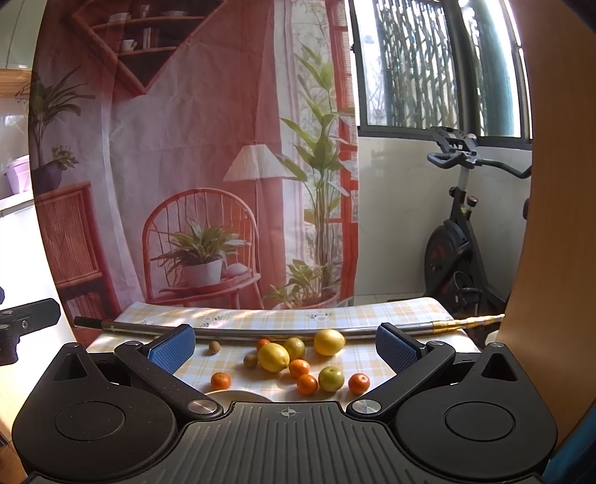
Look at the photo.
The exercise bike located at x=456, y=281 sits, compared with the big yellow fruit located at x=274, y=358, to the right in the photo.
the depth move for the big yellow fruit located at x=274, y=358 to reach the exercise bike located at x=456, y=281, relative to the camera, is farther
